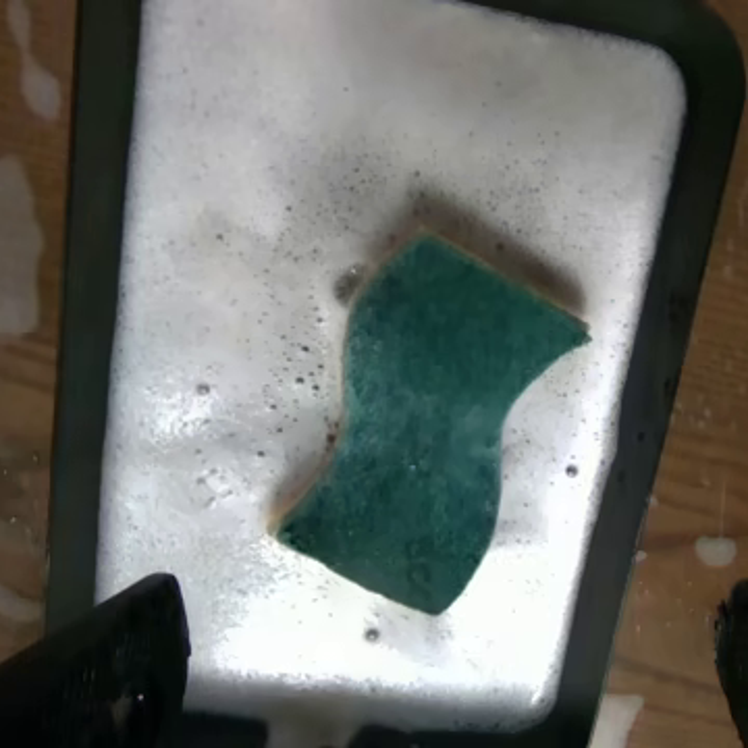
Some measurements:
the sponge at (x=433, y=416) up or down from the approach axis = down
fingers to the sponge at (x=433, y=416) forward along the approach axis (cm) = 12
